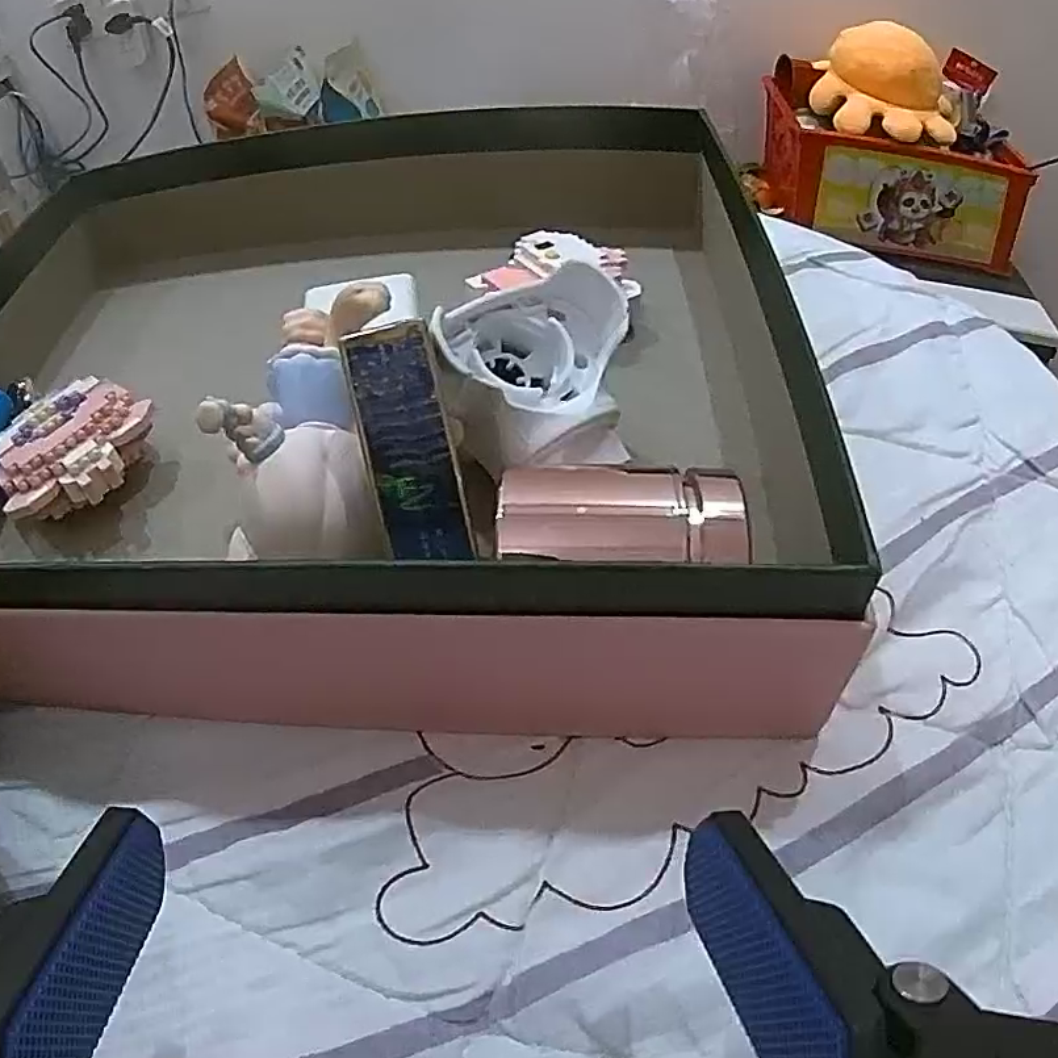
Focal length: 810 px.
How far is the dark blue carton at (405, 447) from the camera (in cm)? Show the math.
True size ~ 1.9 cm
Endpoints: (365, 457), (451, 437)
Apparent size = sqrt((451 - 365)**2 + (457 - 437)**2) = 88 px
Depth = focal length * true size / apparent size = 810 * 1.9 / 88 = 17.5 cm
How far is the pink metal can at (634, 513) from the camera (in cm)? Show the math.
True size ~ 5.1 cm
Endpoints: (497, 511), (748, 516)
Apparent size = sqrt((748 - 497)**2 + (516 - 511)**2) = 251 px
Depth = focal length * true size / apparent size = 810 * 5.1 / 251 = 16.5 cm
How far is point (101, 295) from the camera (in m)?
0.337
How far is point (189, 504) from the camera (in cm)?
24.2
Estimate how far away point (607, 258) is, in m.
0.245
